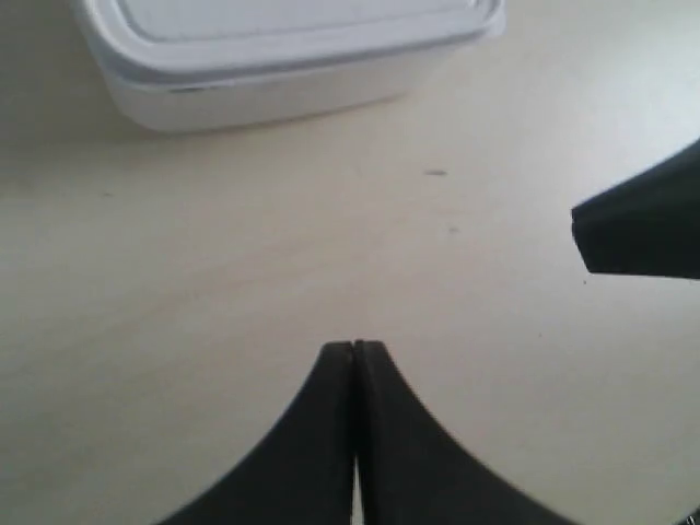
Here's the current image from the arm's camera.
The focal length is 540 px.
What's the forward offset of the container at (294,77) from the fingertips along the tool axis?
12.8 cm
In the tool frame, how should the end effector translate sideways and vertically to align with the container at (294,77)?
2.3 cm to the left; 5.6 cm up
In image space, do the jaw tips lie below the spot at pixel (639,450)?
no
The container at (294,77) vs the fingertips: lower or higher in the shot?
higher
